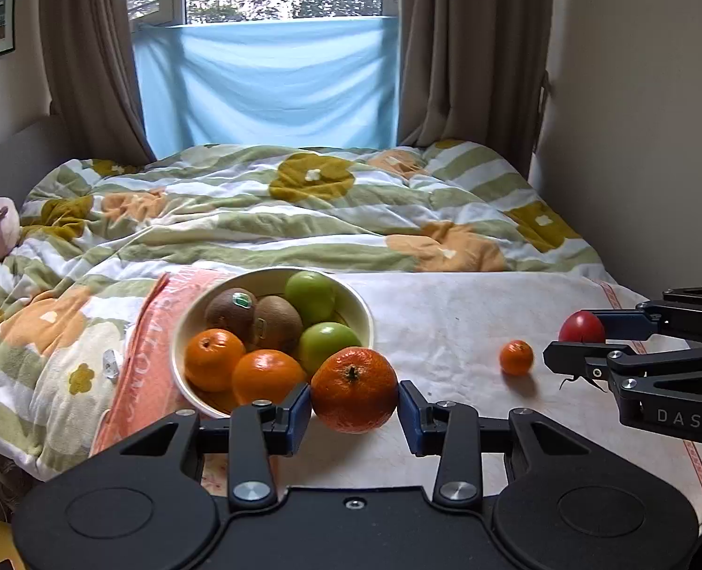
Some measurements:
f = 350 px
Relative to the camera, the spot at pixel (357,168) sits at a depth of 982 millimetres.
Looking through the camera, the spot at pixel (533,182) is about 1366 millimetres away.
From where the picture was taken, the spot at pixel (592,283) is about 438 millimetres away.
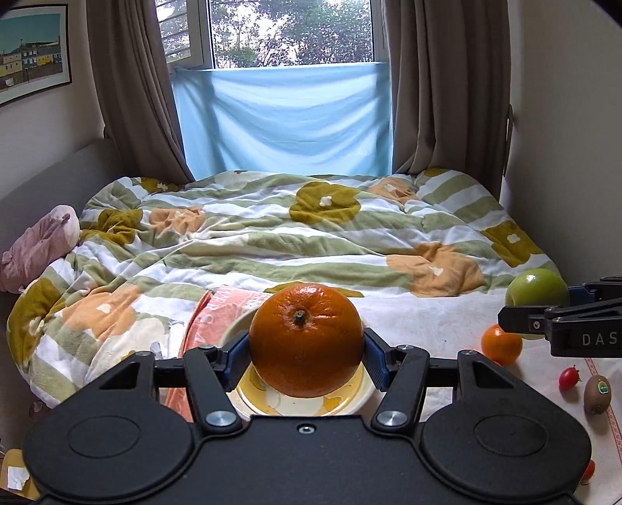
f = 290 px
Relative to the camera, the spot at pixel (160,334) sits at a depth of 641 millimetres.
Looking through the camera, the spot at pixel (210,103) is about 1320 millimetres away.
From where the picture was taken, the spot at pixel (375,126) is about 1358 millimetres away.
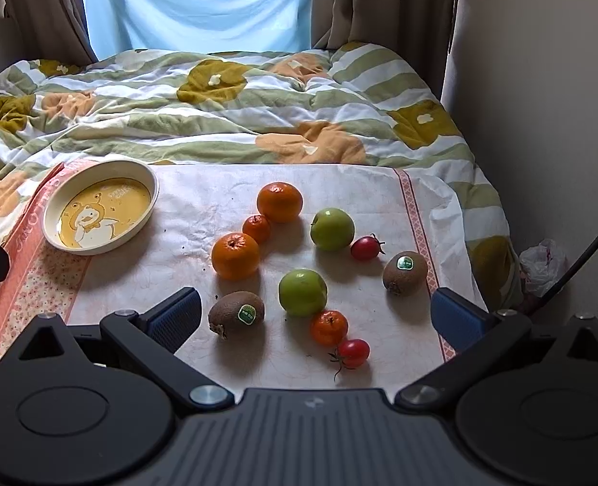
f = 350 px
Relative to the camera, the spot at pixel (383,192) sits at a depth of 535 millimetres.
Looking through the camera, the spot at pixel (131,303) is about 401 millimetres away.
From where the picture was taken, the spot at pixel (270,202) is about 464 millimetres away.
